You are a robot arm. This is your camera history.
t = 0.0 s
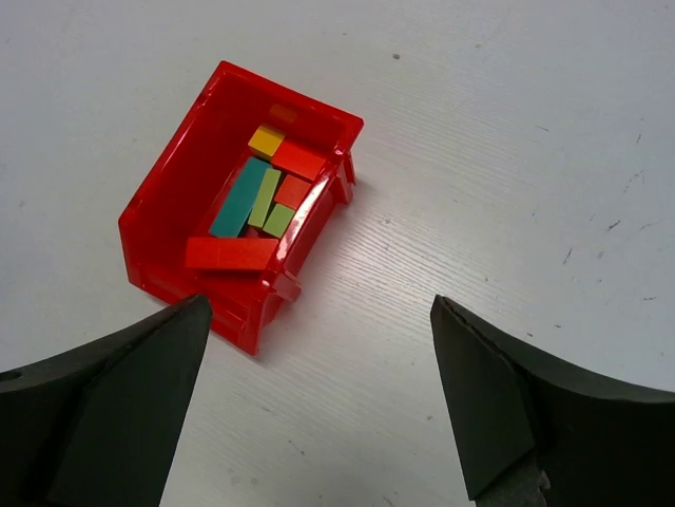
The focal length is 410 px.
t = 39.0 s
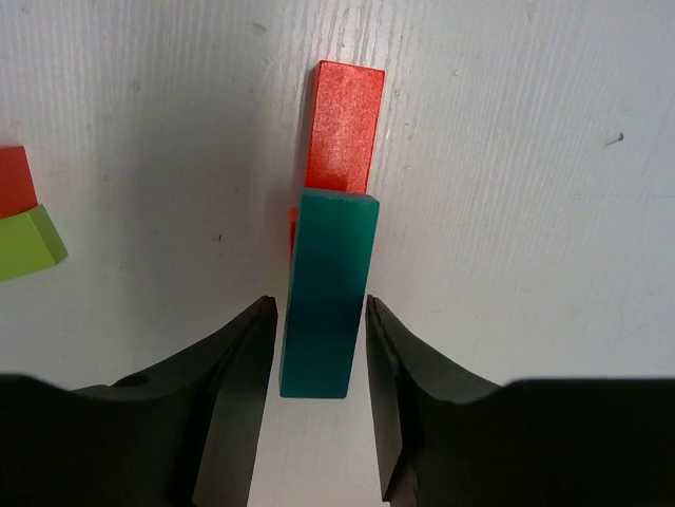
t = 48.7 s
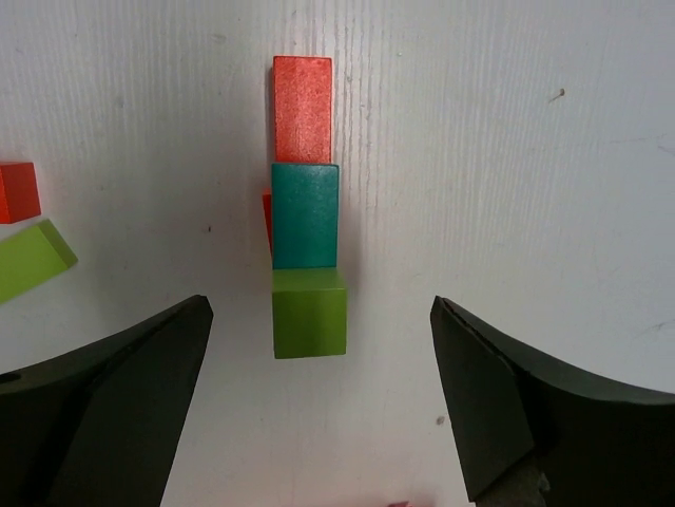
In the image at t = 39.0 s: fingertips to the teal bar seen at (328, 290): 13 mm
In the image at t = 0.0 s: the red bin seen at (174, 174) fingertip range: 205 mm
